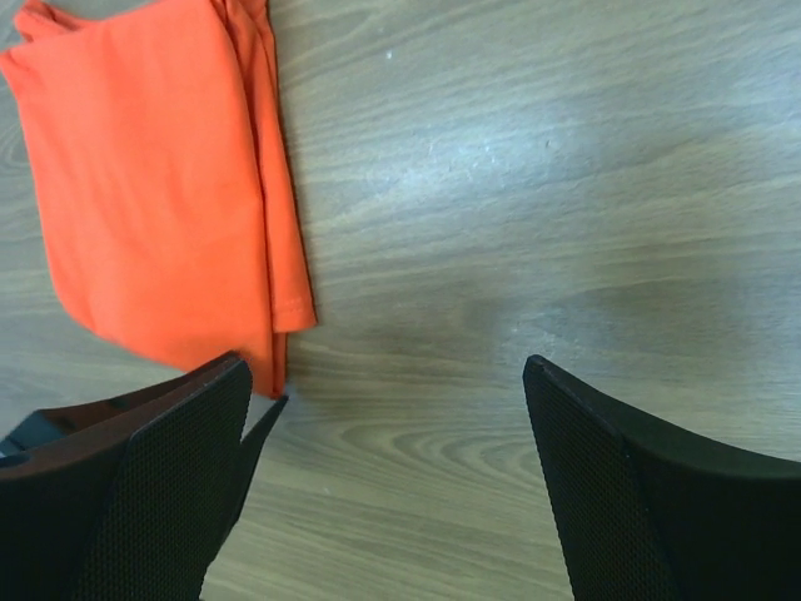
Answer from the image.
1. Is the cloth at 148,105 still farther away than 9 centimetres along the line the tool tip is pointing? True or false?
true
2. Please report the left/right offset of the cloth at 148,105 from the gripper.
left 12.8 centimetres
